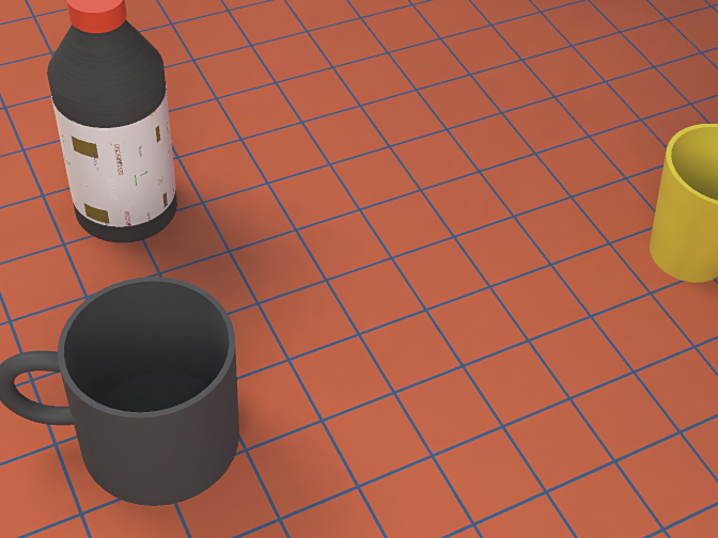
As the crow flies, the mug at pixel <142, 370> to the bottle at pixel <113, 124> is 138 mm.
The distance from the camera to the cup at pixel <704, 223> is 647 mm.
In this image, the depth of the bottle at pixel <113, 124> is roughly 616 mm.
